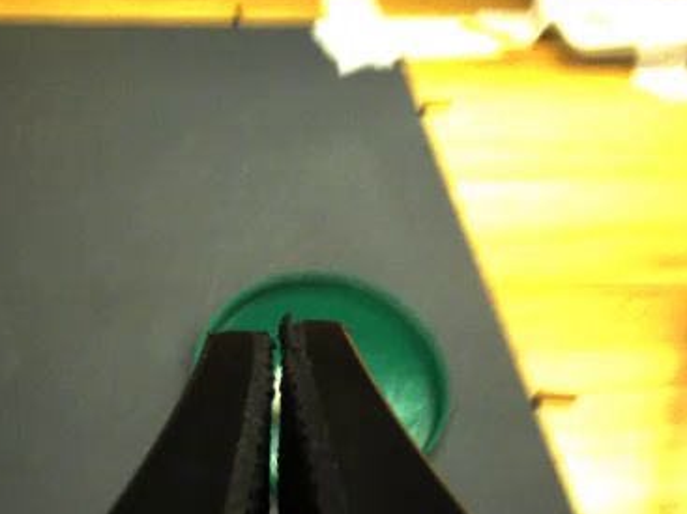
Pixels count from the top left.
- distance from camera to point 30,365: 15.3 inches
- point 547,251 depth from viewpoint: 18.5 inches
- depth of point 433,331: 16.7 inches
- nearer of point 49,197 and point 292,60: point 49,197
